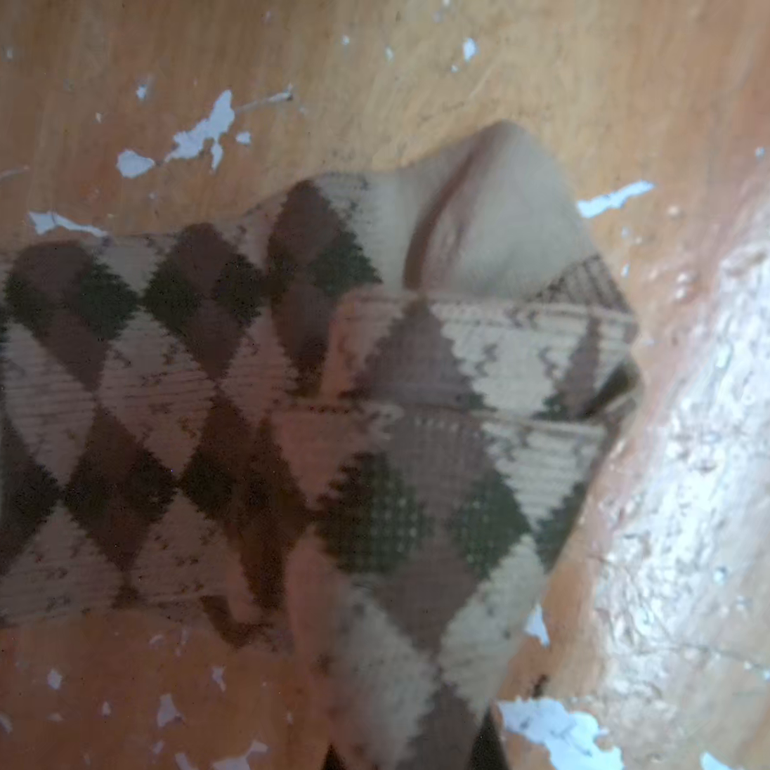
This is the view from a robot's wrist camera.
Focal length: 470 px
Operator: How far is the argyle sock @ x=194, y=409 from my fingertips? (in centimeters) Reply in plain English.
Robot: 7.1 cm from the fingertips.
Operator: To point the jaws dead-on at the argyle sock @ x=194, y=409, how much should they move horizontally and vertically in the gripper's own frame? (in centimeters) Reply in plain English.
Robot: You'd move 4.8 cm to the left and 3.8 cm up.
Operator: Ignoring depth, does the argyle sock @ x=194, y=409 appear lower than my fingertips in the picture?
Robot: No.
